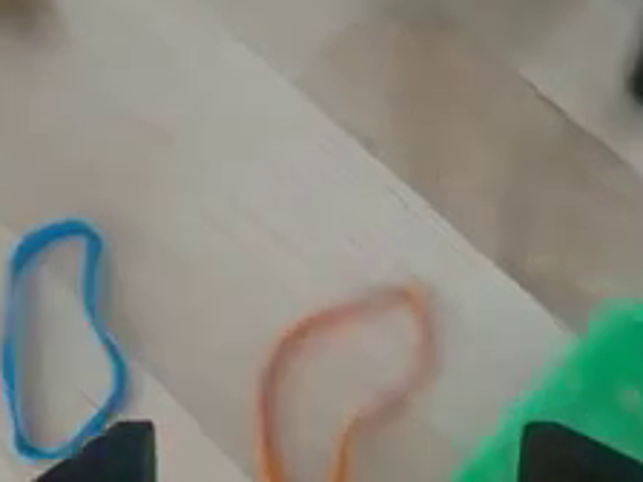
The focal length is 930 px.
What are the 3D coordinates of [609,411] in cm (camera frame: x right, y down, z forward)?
(7.6, 4.5, 24.9)

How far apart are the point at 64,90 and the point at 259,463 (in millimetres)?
135

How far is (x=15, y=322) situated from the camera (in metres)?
0.280

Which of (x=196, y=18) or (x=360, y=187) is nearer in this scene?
(x=360, y=187)

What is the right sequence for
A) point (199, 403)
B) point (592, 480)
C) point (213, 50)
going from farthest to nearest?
1. point (213, 50)
2. point (199, 403)
3. point (592, 480)

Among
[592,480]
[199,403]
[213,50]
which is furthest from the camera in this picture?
[213,50]

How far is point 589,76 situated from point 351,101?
70 millimetres

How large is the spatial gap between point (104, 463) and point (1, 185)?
0.739 feet

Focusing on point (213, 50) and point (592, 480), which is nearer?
point (592, 480)

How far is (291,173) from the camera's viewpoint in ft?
0.933

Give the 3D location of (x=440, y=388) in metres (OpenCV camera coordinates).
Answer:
(0.033, 0.042, 0.262)

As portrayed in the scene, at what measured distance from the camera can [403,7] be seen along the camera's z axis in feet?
0.970

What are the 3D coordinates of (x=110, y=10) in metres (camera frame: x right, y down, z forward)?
(-0.069, -0.075, 0.306)

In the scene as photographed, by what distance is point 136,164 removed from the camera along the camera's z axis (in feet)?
0.952

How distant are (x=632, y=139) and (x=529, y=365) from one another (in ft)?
0.239

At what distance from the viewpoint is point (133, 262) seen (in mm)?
282

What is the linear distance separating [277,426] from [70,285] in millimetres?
77

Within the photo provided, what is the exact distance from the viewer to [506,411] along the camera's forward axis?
25.9 cm

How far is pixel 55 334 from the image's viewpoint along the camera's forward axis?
27.7cm

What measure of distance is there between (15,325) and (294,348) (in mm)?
86

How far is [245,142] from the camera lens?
0.947 feet

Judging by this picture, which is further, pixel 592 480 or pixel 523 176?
pixel 523 176

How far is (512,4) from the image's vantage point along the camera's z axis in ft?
0.959
